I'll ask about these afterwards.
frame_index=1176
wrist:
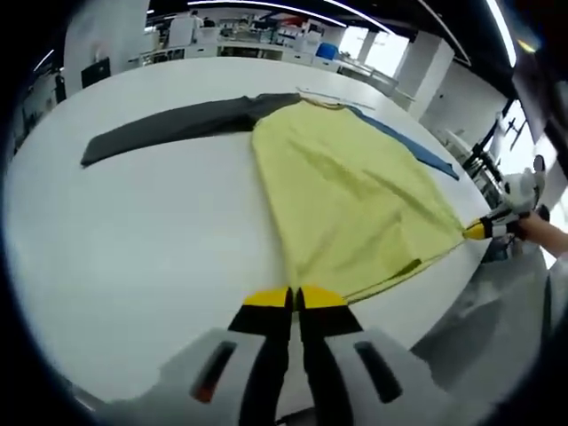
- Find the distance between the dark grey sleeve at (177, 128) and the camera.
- 0.223 m.
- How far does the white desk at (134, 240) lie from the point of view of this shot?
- 0.122 m.
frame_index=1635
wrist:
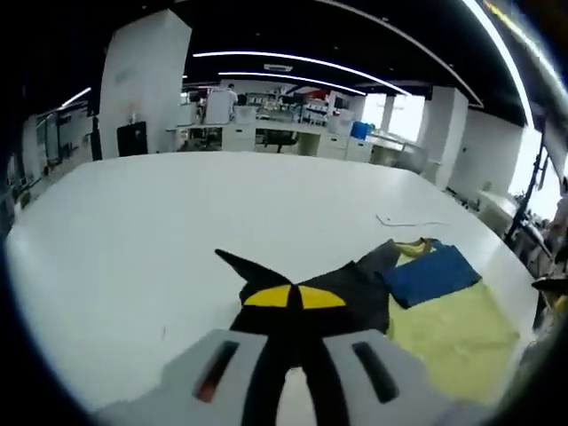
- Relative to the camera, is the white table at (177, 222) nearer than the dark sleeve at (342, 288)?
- No.
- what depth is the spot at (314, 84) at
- 5.868 m.
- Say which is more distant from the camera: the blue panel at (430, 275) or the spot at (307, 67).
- The spot at (307, 67).
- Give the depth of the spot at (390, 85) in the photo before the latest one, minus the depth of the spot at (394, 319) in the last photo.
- 1.857 m.
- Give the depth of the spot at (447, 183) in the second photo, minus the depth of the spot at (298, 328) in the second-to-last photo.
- 3.423 m.
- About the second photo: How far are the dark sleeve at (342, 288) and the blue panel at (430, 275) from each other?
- 0.207 m.
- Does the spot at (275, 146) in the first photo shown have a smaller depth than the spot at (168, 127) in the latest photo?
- Yes.
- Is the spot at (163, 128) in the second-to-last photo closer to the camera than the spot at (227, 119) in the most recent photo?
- Yes.
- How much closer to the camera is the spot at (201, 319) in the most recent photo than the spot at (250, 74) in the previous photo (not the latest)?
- 0.297 m.
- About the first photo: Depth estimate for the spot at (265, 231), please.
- 0.166 m.
